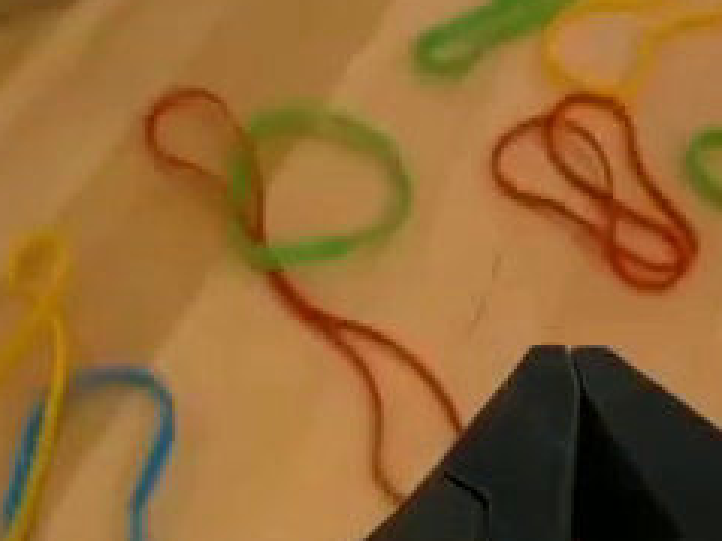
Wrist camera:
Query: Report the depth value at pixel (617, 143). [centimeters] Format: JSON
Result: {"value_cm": 31.4}
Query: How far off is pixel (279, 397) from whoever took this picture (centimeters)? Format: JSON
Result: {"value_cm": 27.0}
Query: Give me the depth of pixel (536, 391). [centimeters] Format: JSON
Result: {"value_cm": 9.2}
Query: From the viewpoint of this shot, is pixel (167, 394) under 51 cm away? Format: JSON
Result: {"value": true}
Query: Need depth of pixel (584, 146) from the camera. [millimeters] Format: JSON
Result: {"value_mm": 313}
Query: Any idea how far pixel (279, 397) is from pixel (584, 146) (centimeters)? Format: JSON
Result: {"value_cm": 12.8}
